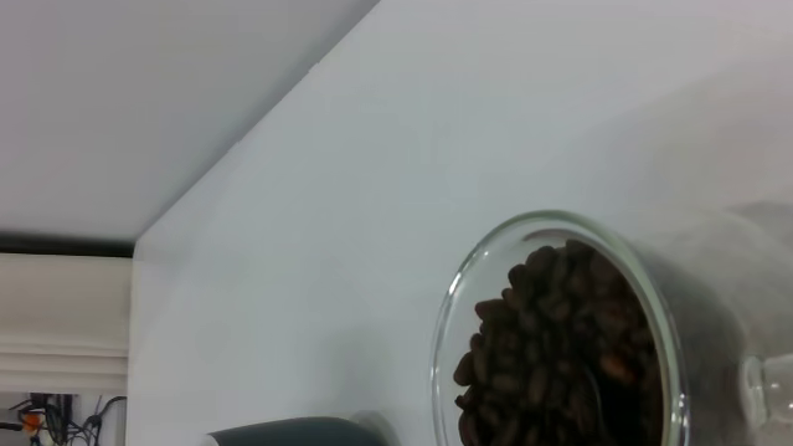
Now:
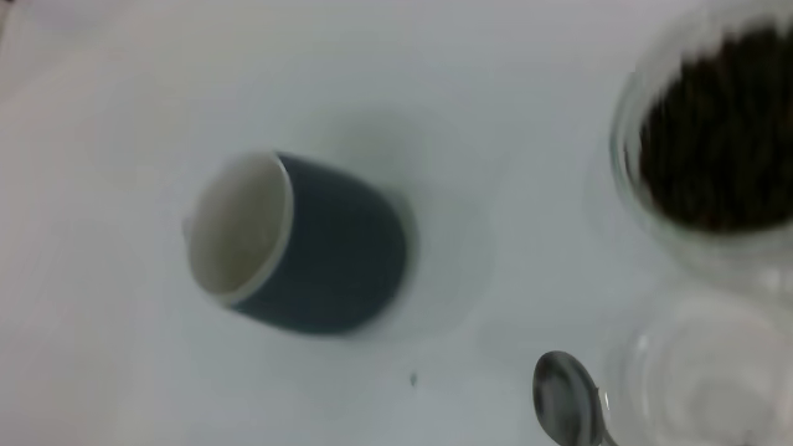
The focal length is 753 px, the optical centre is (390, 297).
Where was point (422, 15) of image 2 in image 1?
[376, 234]
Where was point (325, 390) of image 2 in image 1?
out of view
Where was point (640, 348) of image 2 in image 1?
out of view
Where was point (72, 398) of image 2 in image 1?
out of view
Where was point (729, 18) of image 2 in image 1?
[619, 198]
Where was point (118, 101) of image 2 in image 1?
[198, 346]
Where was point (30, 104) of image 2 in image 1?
[152, 355]
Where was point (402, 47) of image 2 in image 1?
[367, 269]
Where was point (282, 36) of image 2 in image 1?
[287, 270]
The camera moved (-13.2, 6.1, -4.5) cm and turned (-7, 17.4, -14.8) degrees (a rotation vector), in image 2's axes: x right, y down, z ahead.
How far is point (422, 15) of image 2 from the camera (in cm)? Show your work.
Match in image 1: (376, 234)
Lens distortion: small
With the camera's turn undone = (376, 234) rotated by (7, -17.4, 14.8) degrees = (169, 102)
Disparity in x = 169 - 422 = -253 px
Pixels from centre = 169 - 390 = -221 px
Depth = (focal length * move right - pixels from centre * move ahead) / disparity = (753 * (-13.2) - (-221) * (-4.5)) / (-253) = (-9939.6 - 994.5) / (-253) = -10934.1 / (-253) = 43.2 cm
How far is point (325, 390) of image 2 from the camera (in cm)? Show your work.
Match in image 1: out of view, so can't triangulate
Depth by eye: about 42.3 cm
